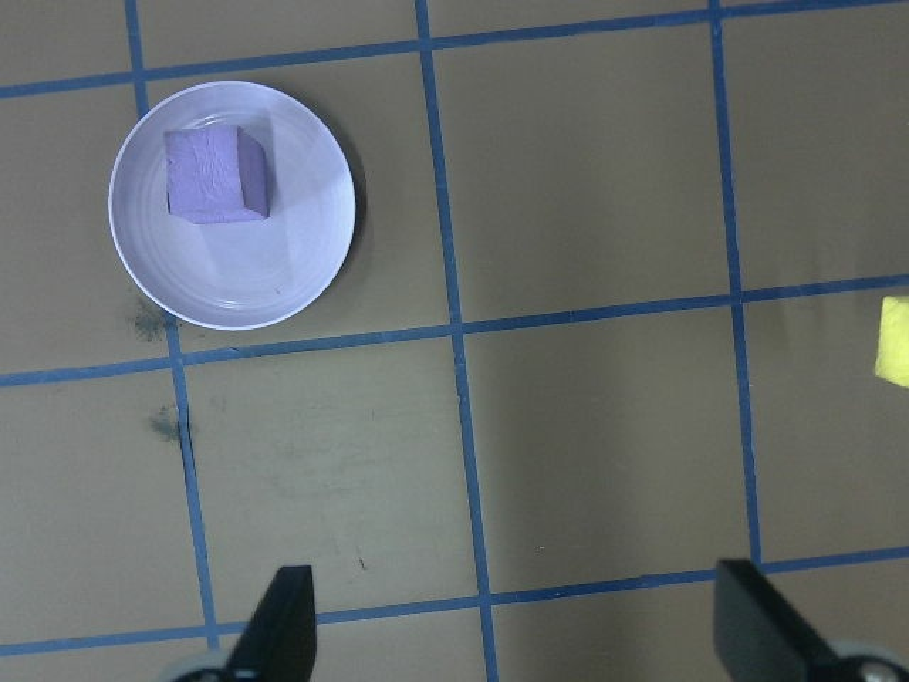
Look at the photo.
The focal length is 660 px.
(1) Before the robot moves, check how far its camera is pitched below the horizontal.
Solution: around 87°
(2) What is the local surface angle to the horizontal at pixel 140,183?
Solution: around 32°
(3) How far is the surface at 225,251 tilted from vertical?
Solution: around 88°
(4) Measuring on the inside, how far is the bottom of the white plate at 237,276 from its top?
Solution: around 1 inch
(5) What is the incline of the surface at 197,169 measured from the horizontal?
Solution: around 2°
